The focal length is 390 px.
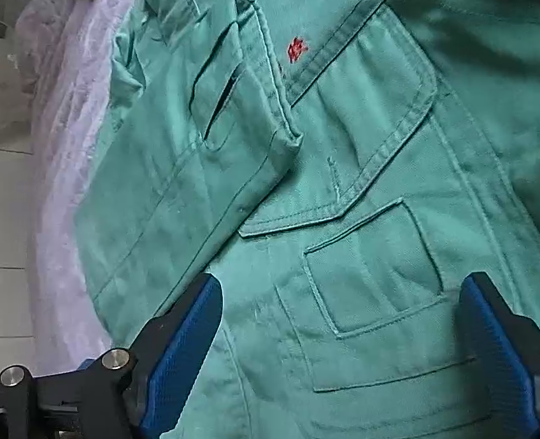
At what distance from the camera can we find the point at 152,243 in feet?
0.98

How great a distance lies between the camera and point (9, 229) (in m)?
1.88

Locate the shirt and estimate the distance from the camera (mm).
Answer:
(446, 158), 125 mm

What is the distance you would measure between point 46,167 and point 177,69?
649 millimetres

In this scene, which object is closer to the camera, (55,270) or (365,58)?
(365,58)

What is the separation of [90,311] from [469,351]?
19.68 inches

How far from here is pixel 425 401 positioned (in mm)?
118

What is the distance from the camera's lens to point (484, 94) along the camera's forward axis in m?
0.11

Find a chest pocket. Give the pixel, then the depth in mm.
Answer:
[375, 272], 146 mm

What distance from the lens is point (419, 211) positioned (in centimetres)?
13.2

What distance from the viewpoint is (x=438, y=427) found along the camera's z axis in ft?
0.36

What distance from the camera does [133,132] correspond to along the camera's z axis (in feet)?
1.03

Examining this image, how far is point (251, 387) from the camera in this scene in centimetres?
20.0

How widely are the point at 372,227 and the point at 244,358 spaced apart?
0.353 ft

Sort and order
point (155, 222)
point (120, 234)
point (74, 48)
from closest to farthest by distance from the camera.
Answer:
point (155, 222)
point (120, 234)
point (74, 48)

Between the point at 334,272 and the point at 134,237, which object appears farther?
the point at 134,237

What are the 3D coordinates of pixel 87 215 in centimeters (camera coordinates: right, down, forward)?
(-21.7, 0.0, 42.9)

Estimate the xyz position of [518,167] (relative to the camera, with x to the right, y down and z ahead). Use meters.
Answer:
(0.076, -0.015, 0.103)

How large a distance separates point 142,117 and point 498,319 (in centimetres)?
28.6
